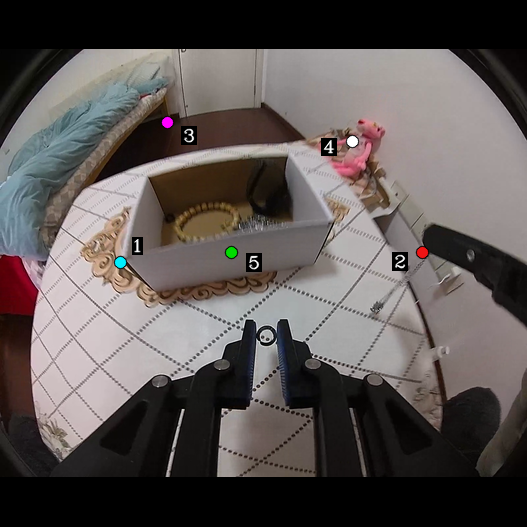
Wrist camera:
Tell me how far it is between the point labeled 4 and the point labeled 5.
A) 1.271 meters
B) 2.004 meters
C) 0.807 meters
C) 0.807 meters
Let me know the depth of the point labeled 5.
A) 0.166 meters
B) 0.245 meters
A) 0.166 meters
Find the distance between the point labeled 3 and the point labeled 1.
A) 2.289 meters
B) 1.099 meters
A) 2.289 meters
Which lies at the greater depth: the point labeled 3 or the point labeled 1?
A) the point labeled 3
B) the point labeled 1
A) the point labeled 3
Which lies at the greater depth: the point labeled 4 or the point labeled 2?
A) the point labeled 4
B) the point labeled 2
A) the point labeled 4
